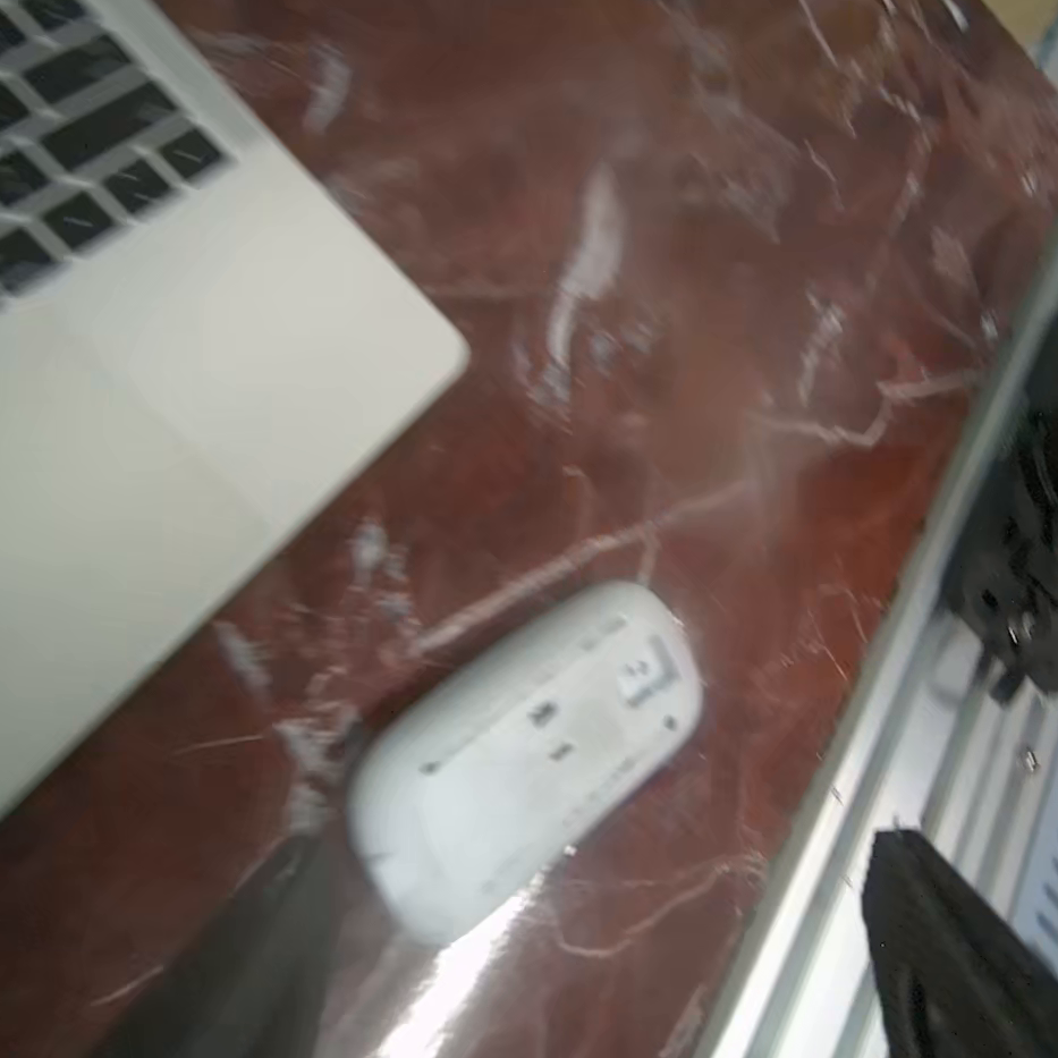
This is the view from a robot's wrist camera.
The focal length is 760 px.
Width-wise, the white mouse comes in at 6 centimeters.
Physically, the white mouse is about 11 centimeters in length.
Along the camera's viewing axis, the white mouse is 21 centimeters out.
